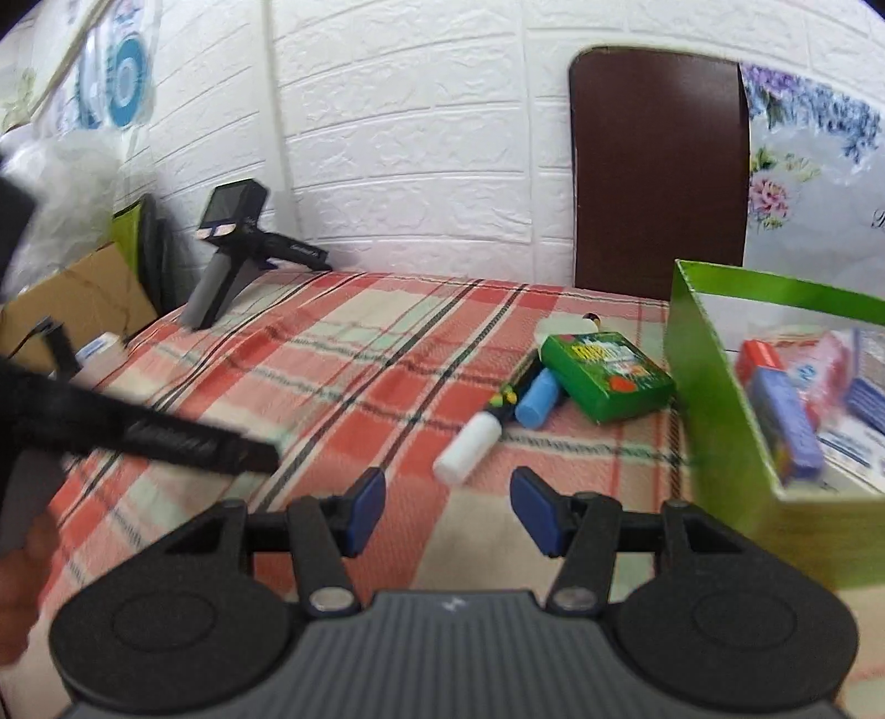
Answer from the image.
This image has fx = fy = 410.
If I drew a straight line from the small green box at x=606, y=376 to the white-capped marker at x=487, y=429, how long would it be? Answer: Approximately 6.8 cm
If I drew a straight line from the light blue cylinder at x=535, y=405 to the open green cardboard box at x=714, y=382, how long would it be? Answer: Approximately 9.6 cm
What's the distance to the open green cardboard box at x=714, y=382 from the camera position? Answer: Approximately 15.6 cm
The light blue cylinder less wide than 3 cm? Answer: Yes
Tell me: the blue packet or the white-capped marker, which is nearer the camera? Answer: The blue packet
